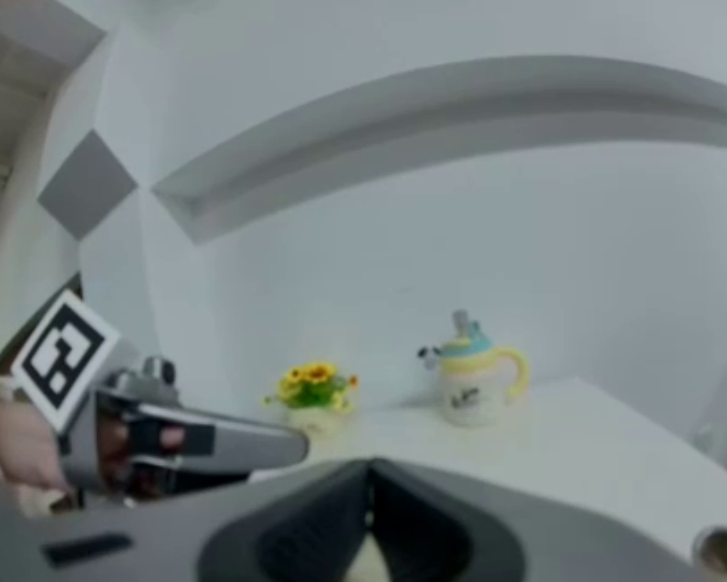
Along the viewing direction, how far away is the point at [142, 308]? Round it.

57 centimetres

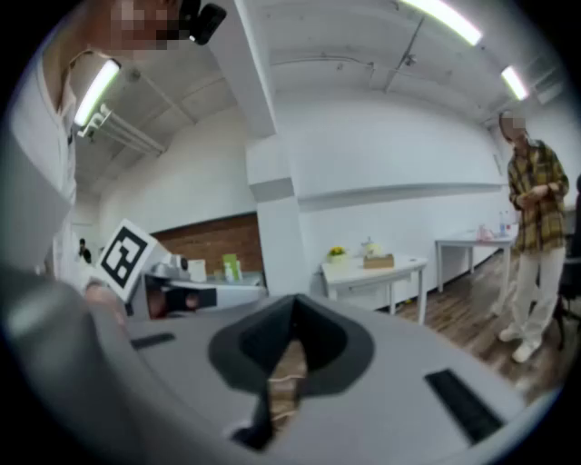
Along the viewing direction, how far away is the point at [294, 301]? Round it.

10 centimetres

